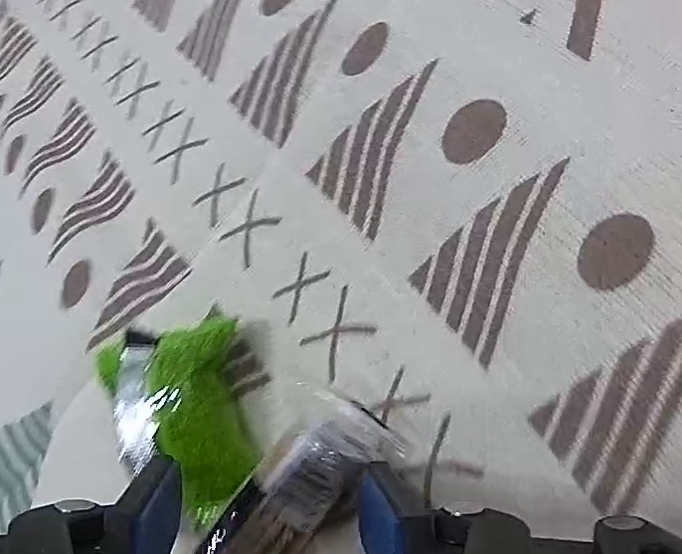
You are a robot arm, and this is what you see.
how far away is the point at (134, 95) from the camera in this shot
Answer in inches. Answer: 10.2in
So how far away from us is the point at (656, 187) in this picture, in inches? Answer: 5.5in
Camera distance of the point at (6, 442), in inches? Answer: 9.7in
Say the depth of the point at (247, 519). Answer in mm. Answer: 162mm
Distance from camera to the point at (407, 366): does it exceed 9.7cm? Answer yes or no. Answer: yes
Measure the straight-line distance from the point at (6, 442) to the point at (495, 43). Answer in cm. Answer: 21.2cm
